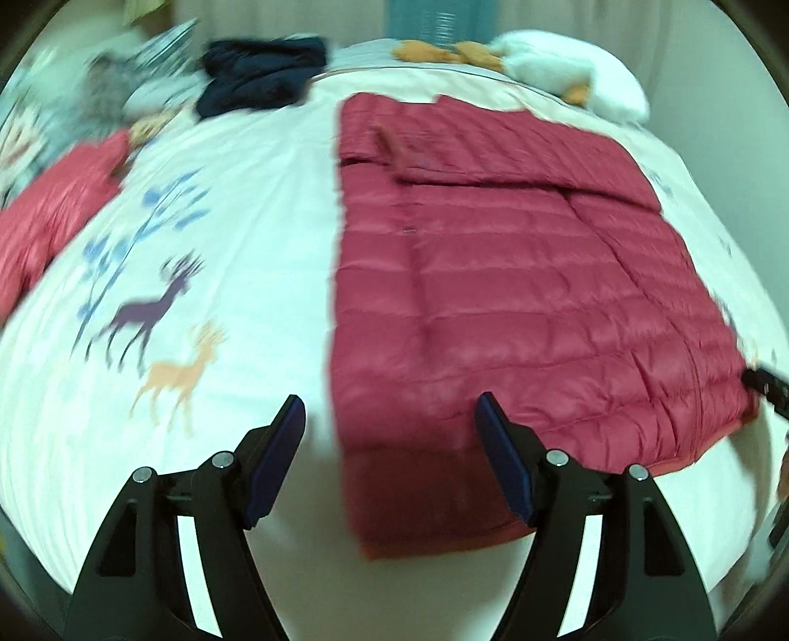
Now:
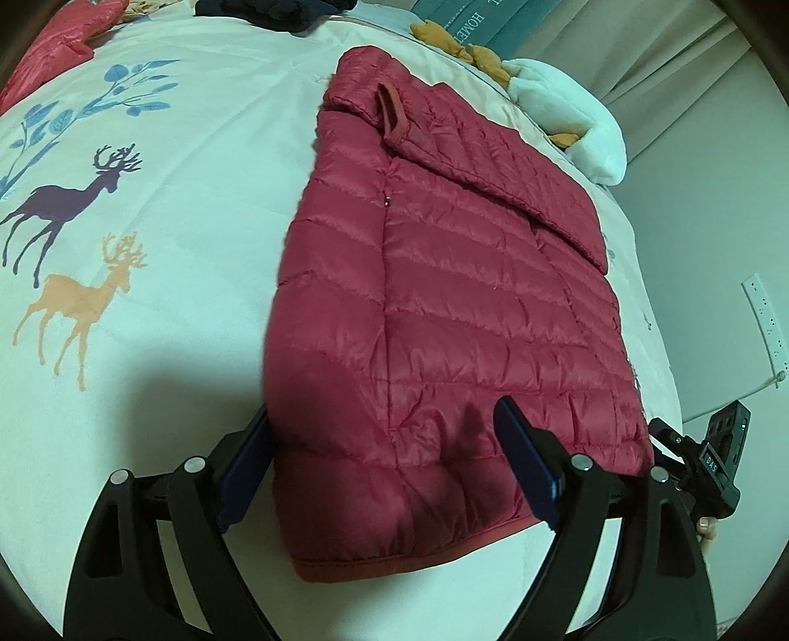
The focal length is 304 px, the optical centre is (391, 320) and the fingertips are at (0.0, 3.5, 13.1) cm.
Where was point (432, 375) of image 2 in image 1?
[473, 367]
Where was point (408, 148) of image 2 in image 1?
[416, 174]
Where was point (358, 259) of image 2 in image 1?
[391, 286]
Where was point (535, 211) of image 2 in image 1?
[560, 181]
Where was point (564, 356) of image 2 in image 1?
[617, 312]
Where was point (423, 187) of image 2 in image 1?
[440, 203]
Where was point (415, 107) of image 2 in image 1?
[411, 133]
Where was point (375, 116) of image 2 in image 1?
[382, 156]
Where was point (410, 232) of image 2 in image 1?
[435, 248]
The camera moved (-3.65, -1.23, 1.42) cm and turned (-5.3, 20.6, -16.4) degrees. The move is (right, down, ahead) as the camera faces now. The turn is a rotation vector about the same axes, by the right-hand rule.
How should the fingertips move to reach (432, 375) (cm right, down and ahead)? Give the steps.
In image 1: (473, 367)
Lens distortion: small
With the camera's turn undone = (473, 367) rotated by (5.3, -20.6, 16.4) degrees = (351, 343)
Shift in x = 351 - 432 = -81 px
Pixels from centre = 351 - 391 = -40 px
Depth = (focal length * move right - pixels from centre * move ahead) / shift = (304 * (-3.65) - (-40) * 1.42) / (-81) = (-1109.6 - (-56.8)) / (-81) = -1052.8 / (-81) = 13.0 cm
Right of the camera = (x - centre x) * depth / focal length = (432 - 391) * 13.0 / 304 = 1.8 cm
Down from the camera = (y - centre y) * depth / focal length = (375 - 320) * 13.0 / 304 = 2.4 cm
From the fingertips = (right, down, depth) - fingertips = (1.8, 2.4, 13.0) - (0.0, 3.5, 13.1) = (1.8, -1.1, -0.1) cm
Between the fingers? maybe
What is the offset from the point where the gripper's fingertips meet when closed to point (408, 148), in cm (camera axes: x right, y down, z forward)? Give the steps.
In image 1: (416, 174)
Lens distortion: too large to triangulate
Depth ~ 20.6 cm
Right of the camera ~ 1.3 cm
Down from the camera ~ -13.2 cm
From the fingertips = (right, down, depth) - fingertips = (1.3, -13.2, 20.6) - (0.0, 3.5, 13.1) = (1.3, -16.7, 7.5) cm
Between the fingers? no
